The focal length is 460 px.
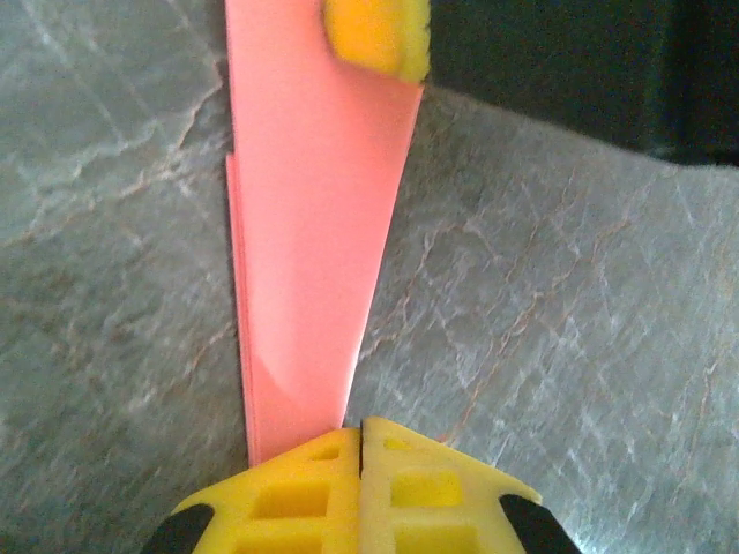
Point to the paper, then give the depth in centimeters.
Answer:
(312,231), 9.1 centimeters

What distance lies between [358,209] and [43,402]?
0.064 m

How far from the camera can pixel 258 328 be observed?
84 mm

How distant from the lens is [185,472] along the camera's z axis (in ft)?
0.254

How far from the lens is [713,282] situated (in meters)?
0.207

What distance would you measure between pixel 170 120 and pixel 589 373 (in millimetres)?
140

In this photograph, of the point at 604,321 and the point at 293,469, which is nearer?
the point at 293,469

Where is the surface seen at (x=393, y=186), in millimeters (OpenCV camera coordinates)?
(7, -21, 103)

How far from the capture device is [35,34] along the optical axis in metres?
0.068

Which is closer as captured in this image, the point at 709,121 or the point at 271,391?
the point at 709,121

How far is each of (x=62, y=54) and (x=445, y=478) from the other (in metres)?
0.089

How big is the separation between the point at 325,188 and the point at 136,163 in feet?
0.113

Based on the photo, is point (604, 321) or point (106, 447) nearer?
point (106, 447)

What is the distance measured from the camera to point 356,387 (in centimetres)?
9.8

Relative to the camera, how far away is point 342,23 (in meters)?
0.087

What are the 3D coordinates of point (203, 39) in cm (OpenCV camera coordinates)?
(-2.9, -4.4, 8.2)

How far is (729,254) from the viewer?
0.725ft

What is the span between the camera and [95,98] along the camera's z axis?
72 millimetres
